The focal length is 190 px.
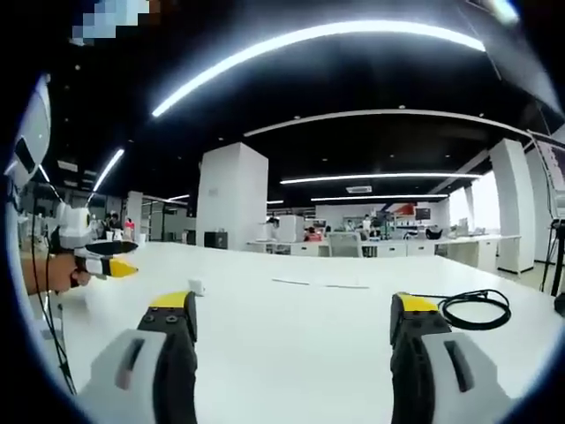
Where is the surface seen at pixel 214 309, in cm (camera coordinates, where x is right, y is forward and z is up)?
(-14.8, 29.9, -17.8)

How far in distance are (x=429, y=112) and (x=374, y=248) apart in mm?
2334

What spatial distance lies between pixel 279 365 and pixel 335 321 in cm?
14.6

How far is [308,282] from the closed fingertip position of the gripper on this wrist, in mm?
446

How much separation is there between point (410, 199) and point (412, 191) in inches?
10.50

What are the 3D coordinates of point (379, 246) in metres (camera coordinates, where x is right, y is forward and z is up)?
(1.117, 2.224, -0.405)

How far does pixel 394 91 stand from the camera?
6.174ft

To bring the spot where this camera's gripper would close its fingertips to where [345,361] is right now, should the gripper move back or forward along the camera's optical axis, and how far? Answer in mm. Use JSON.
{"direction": "forward", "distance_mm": 31}

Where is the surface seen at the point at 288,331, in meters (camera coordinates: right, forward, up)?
(-0.007, 0.241, -0.174)

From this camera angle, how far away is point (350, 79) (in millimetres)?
1855

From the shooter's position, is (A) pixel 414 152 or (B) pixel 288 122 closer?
(B) pixel 288 122

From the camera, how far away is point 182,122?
253.6 centimetres

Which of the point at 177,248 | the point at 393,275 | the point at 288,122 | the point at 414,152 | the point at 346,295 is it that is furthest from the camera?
the point at 414,152

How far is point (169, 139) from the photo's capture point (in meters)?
2.94

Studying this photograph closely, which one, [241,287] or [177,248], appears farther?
[177,248]

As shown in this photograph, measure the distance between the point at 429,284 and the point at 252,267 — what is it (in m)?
0.68

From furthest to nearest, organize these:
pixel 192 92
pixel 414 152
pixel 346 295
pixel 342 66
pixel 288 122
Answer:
pixel 414 152 → pixel 288 122 → pixel 192 92 → pixel 342 66 → pixel 346 295

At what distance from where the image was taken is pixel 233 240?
3.08 metres

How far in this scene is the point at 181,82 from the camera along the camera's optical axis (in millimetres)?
1584

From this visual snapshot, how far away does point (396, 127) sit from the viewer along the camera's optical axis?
2.72 m

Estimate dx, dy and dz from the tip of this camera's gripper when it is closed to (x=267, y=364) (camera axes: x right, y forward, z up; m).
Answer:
(-0.040, 0.030, -0.110)

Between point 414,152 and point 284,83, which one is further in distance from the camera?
point 414,152

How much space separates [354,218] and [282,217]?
3.19 m

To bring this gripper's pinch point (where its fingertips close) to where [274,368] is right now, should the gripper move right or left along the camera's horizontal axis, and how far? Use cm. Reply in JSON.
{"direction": "left", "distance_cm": 3.1}

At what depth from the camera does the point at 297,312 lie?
1.040 ft

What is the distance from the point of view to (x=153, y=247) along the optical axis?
110.7cm

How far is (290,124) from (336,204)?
3.31 meters
